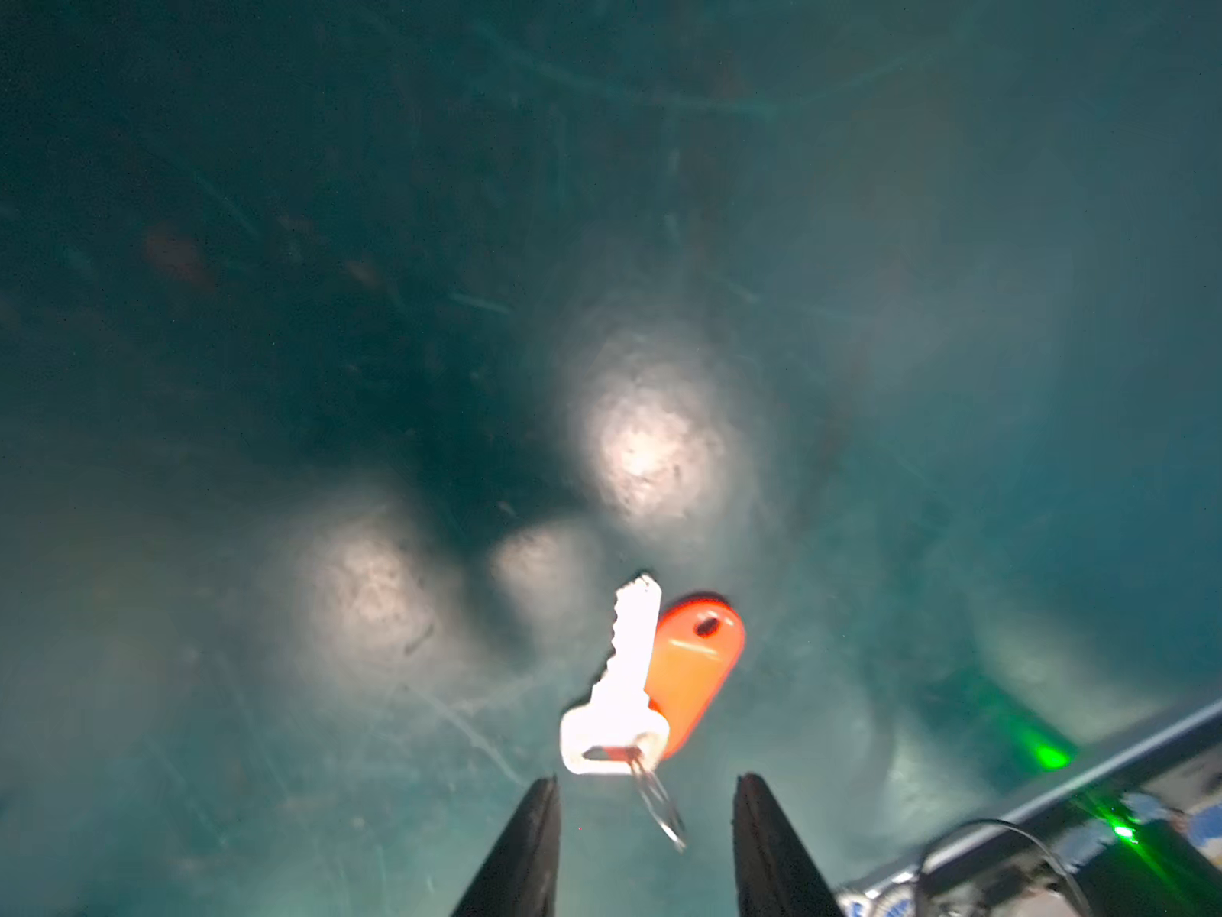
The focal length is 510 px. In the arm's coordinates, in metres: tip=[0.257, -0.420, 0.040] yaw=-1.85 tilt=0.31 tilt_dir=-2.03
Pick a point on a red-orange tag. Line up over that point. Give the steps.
Red-orange tag: at (698, 635)
Going straight down, the gripper lands at: (602, 690)
Offset right in the picture ≈ 0.022 m
Offset up in the picture ≈ 0.010 m
Picture right, in the arm's axes = (cos(yaw), sin(yaw)) = (cos(-1.85), sin(-1.85)) = (-0.276, -0.961)
Picture up, in the arm's axes = (-sin(yaw), cos(yaw)) = (0.961, -0.276)
Move = offset right × picture right + offset up × picture up = 0.022 × (-0.276, -0.961) + 0.010 × (0.961, -0.276) = (0.004, -0.024) m
New position = tip + move = (0.257, -0.420) + (0.004, -0.024) = (0.261, -0.444) m
Distance to move = √(0.004² + (-0.024)²) = 0.024 m
Already lined up (within 0.02 m)? 0.024 ≥ 0.02, so no
